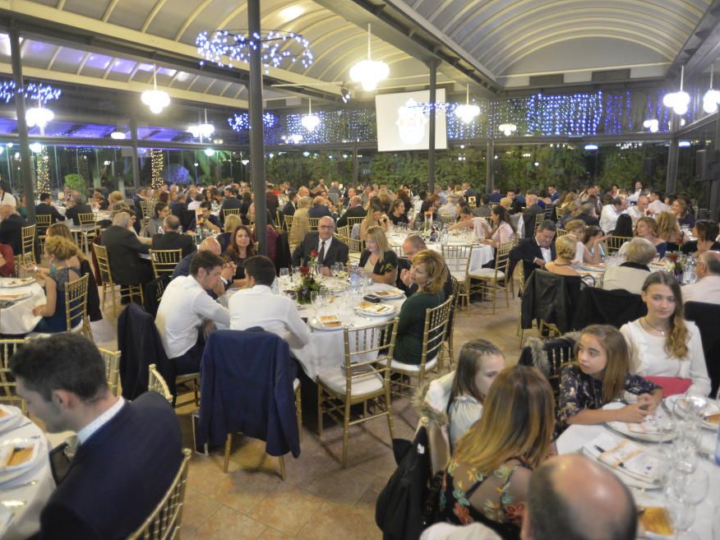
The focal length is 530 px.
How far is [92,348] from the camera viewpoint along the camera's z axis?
6.28 ft

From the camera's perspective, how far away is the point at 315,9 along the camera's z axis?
37.5 feet

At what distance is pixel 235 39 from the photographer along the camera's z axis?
249 inches

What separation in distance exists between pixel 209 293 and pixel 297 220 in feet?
16.3

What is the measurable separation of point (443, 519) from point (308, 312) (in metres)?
2.48

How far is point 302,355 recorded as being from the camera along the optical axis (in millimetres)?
3893

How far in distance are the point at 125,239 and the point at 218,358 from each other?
4280 millimetres

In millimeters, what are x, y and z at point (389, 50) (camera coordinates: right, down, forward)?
(835, -6233, 14944)

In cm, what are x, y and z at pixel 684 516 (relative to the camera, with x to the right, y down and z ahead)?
(99, 75, 157)

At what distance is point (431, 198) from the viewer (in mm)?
10279

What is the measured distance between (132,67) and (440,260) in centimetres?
1369

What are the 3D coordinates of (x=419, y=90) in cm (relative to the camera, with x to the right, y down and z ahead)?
(194, -584, 1703)

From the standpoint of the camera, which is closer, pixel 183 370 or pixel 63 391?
pixel 63 391

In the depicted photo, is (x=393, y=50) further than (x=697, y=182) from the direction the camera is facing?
Yes

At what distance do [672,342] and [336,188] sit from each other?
12.9 meters

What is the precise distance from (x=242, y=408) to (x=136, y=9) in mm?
9523

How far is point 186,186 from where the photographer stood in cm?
1961

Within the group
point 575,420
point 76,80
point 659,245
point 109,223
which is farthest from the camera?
point 76,80

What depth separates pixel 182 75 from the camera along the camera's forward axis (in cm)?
1595

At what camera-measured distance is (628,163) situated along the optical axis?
598 inches

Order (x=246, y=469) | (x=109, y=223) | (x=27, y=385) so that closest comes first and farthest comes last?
(x=27, y=385) → (x=246, y=469) → (x=109, y=223)

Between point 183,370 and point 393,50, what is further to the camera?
point 393,50

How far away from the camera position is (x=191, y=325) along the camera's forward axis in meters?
3.93
